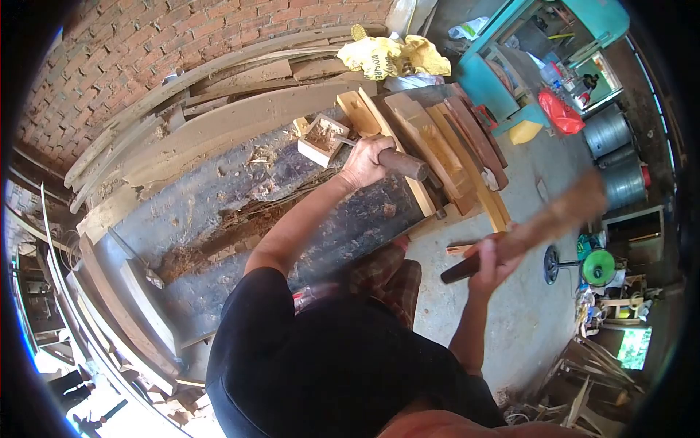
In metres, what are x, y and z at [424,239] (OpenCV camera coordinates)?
(0.438, 0.113, 1.275)

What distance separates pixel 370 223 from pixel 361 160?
0.633ft

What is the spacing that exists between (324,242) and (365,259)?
0.168 m

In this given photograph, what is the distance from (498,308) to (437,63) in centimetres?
180.6

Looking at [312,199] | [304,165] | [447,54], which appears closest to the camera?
[312,199]

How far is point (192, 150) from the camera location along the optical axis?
2.331 ft

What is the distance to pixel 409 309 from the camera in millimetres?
614

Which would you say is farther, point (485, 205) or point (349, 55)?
point (349, 55)

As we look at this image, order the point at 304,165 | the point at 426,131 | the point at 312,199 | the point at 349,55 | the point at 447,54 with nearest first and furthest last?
the point at 312,199 < the point at 304,165 < the point at 426,131 < the point at 349,55 < the point at 447,54

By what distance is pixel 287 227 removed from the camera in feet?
1.152

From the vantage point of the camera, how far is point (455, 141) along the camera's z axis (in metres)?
0.623

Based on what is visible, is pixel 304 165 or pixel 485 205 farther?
pixel 485 205

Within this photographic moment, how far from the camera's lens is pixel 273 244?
0.339m

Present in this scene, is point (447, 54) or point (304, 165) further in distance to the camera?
point (447, 54)

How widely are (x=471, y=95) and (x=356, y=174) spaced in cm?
143.7

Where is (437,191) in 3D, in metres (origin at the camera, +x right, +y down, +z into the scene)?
(0.239, -0.078, 0.580)

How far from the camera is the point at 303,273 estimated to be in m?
0.493

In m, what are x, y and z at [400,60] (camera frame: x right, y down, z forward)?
(0.287, -0.911, 1.030)

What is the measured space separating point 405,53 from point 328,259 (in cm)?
120.7

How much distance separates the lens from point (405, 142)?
58.6 centimetres

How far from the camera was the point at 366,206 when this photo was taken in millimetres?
547

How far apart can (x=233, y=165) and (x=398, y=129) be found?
0.451 metres

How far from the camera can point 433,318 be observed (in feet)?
4.059
